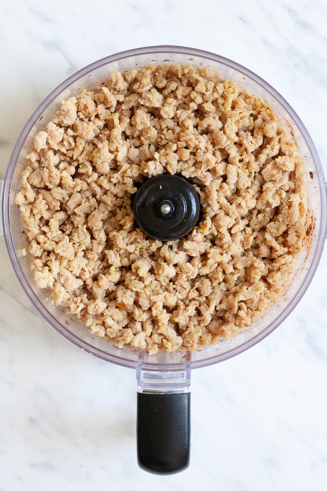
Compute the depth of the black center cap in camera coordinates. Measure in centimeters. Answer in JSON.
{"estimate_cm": 40.1}

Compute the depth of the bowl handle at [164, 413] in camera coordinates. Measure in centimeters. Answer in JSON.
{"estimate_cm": 40.9}

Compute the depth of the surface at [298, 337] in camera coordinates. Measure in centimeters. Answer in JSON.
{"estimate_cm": 48.5}

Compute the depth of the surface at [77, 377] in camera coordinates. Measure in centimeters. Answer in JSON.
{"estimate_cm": 48.0}

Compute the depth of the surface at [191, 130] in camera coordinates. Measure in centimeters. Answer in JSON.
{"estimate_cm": 40.5}

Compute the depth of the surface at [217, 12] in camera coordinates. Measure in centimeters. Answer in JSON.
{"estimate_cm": 47.3}

